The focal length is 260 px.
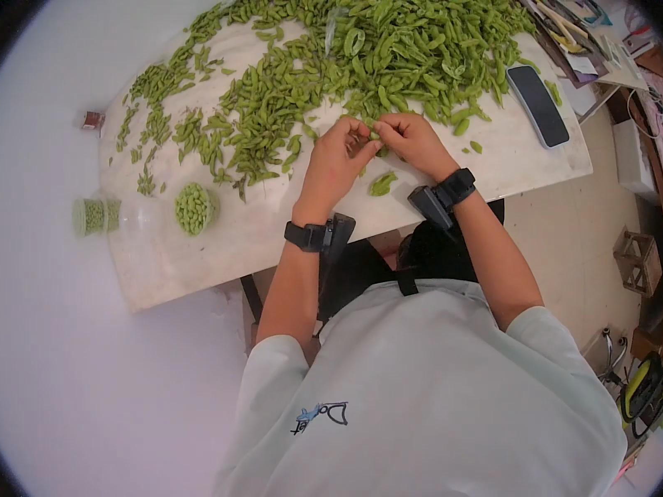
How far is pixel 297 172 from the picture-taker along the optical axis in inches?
15.77

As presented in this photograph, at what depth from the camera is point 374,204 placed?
0.38 m

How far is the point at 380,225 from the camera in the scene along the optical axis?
37.9cm

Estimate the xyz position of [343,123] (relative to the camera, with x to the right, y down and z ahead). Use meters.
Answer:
(0.014, -0.160, 0.300)

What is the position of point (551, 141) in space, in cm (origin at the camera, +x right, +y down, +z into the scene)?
(37.2, -19.0, 28.4)

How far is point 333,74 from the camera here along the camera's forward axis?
0.35 metres

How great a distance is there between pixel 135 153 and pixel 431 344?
30.43 inches

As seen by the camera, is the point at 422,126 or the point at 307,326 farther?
the point at 307,326

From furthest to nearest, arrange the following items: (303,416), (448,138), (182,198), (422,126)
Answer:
(182,198), (448,138), (422,126), (303,416)

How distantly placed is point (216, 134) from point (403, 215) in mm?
374

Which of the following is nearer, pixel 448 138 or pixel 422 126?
pixel 422 126

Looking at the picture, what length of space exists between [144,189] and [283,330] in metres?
0.50

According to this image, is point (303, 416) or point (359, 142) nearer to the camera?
point (303, 416)

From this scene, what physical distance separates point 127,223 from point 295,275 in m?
0.54

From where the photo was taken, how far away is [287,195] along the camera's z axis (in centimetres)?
41.1

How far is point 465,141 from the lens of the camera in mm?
335

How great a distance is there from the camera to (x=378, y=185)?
371 mm

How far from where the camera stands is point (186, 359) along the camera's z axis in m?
0.68

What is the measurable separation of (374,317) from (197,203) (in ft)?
1.15

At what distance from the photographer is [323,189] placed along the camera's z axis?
309 millimetres

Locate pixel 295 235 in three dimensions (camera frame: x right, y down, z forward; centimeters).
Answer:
(-4.6, -1.7, 32.6)

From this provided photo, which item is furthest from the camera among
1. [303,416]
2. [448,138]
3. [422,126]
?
[448,138]

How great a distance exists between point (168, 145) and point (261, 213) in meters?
0.31
